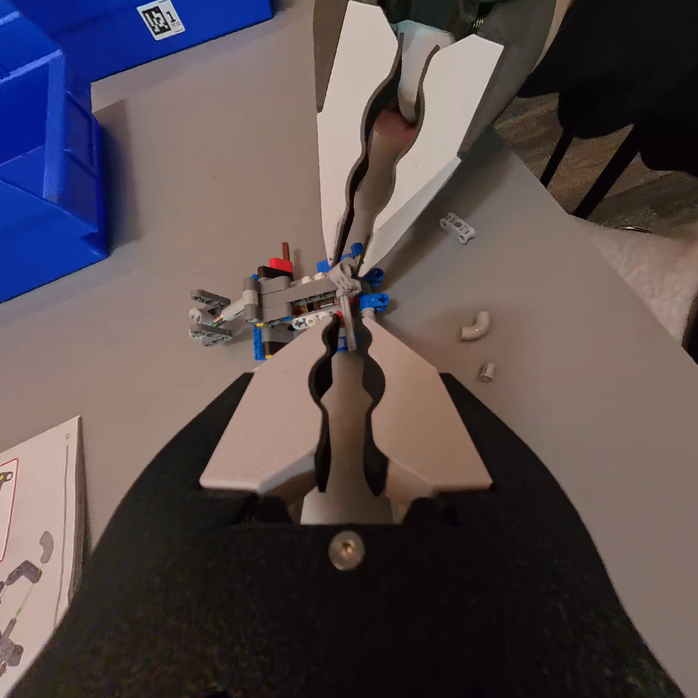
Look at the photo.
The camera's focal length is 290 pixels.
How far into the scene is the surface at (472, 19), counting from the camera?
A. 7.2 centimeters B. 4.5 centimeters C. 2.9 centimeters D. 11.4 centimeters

D.

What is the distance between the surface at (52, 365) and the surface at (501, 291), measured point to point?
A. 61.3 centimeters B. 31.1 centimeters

B.

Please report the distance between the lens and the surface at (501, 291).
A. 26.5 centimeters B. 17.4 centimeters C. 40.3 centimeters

B.

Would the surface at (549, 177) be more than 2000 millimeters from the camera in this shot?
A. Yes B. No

B.

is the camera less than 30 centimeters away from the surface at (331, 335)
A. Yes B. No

A.

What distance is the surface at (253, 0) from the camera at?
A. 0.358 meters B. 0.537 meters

A.

